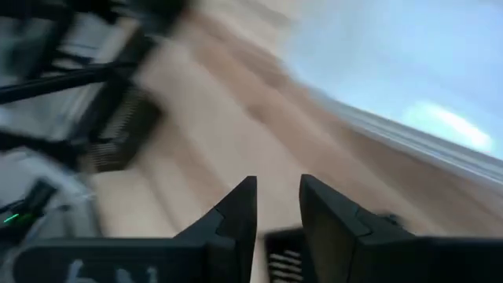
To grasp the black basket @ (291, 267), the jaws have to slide right.
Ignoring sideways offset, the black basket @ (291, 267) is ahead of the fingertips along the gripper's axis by 73 millimeters.
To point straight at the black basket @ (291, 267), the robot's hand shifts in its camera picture down.
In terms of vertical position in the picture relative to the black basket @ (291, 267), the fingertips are further up.
